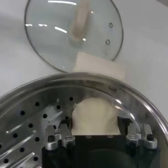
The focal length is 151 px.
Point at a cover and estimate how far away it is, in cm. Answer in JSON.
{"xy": [74, 30], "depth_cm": 38.9}
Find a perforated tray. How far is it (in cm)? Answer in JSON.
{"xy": [19, 132], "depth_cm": 22.5}
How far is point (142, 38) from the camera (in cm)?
49.7
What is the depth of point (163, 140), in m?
0.25
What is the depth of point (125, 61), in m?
0.46
